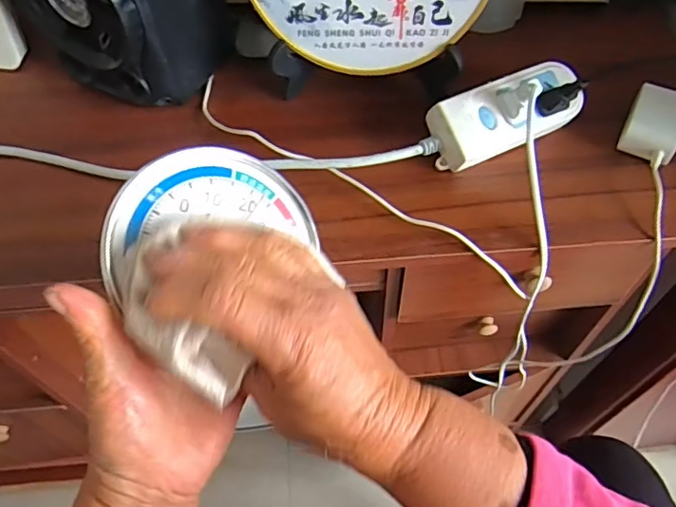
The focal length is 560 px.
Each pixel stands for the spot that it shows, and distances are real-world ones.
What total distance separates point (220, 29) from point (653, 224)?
399mm

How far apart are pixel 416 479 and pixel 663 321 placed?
50.9 centimetres

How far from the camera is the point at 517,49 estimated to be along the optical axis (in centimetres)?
53.1

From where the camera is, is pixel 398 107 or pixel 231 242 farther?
pixel 398 107

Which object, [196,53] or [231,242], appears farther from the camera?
[196,53]

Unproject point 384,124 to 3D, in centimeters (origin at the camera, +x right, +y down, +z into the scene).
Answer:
(4.2, -11.4, 49.2)

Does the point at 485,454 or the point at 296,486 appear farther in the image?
the point at 296,486

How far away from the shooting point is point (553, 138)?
0.464m

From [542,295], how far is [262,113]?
0.326 meters

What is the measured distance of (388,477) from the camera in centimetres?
27.0

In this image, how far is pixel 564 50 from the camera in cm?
52.5

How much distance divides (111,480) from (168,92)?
31.4 centimetres

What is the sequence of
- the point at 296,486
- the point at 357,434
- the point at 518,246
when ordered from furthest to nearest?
the point at 296,486 > the point at 518,246 > the point at 357,434

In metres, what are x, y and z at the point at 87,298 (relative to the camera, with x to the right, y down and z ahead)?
(-0.119, 0.021, 0.268)

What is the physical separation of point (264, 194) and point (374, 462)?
167 millimetres

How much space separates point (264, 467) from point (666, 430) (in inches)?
29.20

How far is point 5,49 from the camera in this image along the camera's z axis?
506 millimetres

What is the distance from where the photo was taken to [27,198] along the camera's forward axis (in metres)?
0.455

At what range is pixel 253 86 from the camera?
51.2 cm

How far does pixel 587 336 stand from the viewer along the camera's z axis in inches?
26.04

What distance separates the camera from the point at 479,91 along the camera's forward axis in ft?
1.416

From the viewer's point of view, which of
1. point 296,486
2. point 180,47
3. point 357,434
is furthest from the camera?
point 296,486

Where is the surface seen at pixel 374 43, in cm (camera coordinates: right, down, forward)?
(3.0, -16.9, 44.5)
